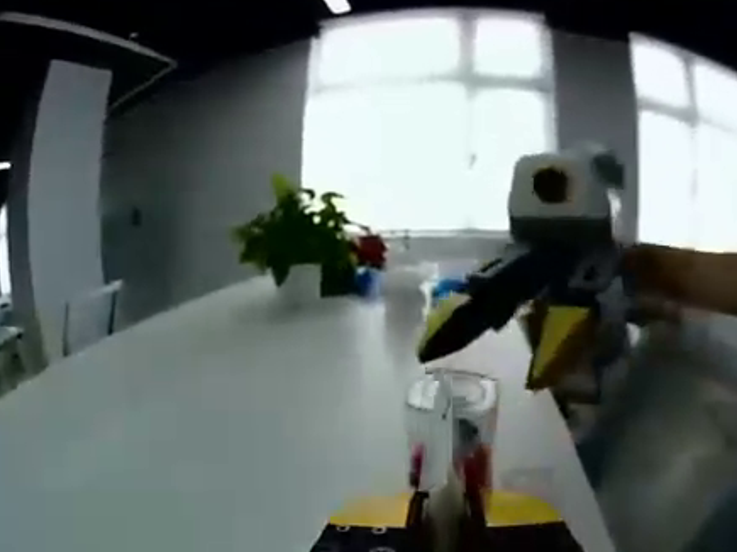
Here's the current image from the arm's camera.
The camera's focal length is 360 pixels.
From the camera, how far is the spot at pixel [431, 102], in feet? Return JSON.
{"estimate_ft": 7.2}

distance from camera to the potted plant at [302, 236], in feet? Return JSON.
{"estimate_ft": 3.3}

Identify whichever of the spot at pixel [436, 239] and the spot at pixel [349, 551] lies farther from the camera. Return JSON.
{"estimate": "spot at pixel [436, 239]"}

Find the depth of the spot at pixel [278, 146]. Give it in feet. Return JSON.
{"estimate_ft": 7.9}

